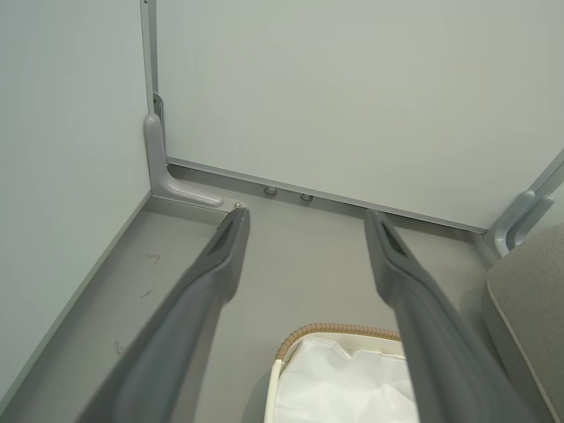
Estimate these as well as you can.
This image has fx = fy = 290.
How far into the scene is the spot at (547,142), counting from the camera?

63.1 centimetres.

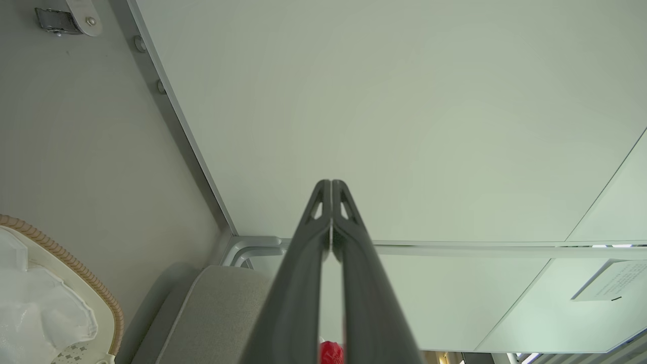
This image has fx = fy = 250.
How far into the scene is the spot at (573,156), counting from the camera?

58.0 centimetres.

